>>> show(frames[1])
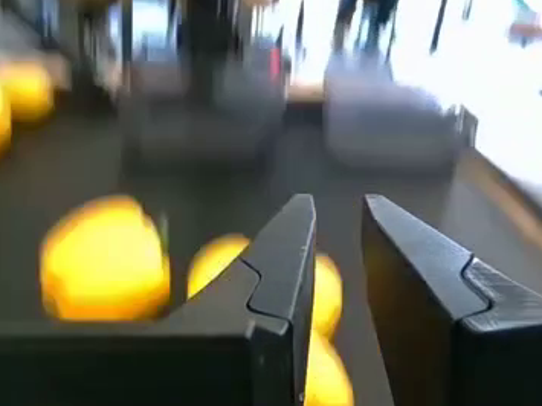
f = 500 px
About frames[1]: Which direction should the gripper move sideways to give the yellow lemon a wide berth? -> Right
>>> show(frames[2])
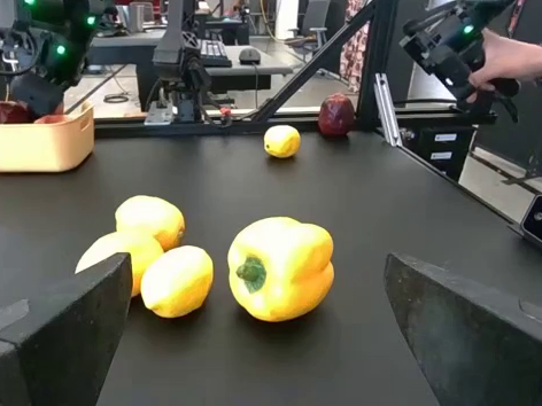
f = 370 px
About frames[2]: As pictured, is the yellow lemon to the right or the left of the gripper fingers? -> Left
